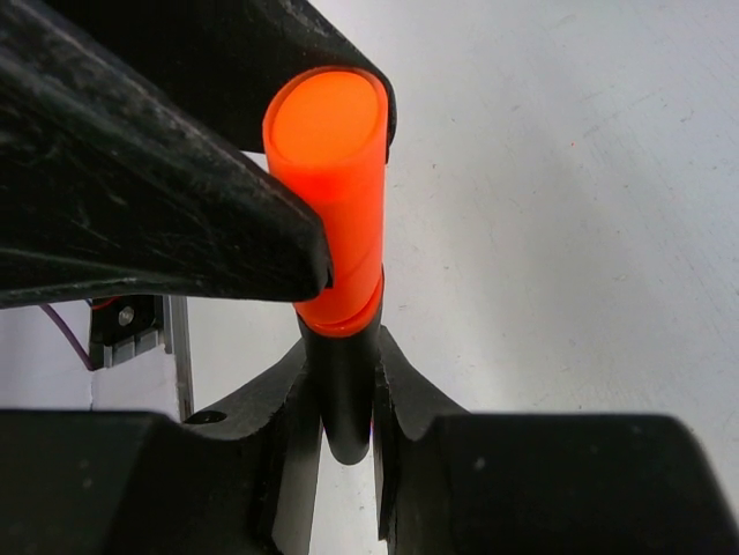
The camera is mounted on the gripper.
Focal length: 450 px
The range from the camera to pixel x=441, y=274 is 348 mm.
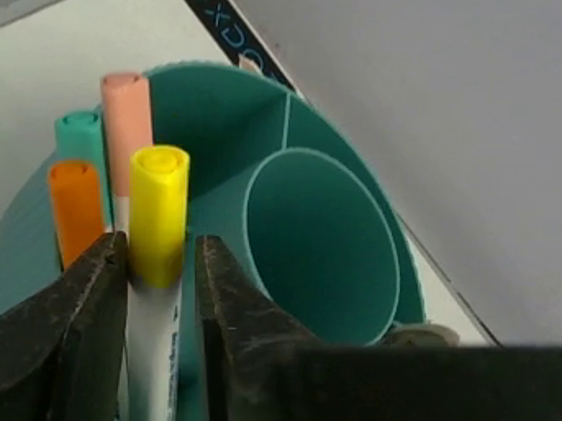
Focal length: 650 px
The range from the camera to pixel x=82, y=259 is 122 mm.
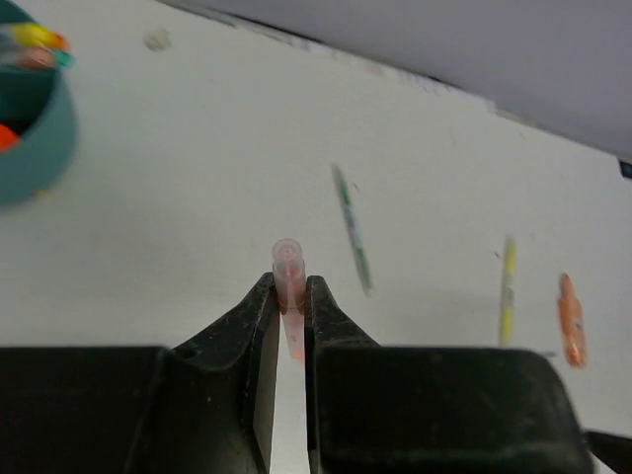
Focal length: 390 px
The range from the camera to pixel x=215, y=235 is 377 mm.
